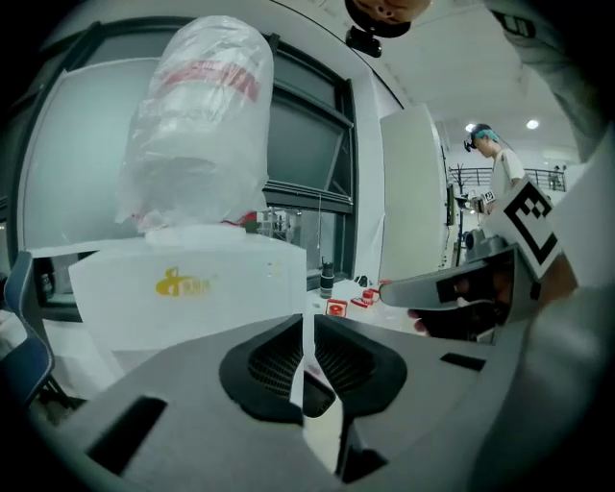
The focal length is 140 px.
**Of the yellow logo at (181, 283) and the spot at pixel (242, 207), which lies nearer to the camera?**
the yellow logo at (181, 283)

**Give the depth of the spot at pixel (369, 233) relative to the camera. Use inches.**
45.6in

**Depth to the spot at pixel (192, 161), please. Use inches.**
6.0in

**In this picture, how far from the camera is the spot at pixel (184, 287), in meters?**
0.111m

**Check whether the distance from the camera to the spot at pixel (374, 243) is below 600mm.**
no

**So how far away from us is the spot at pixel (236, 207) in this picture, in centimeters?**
25.6cm

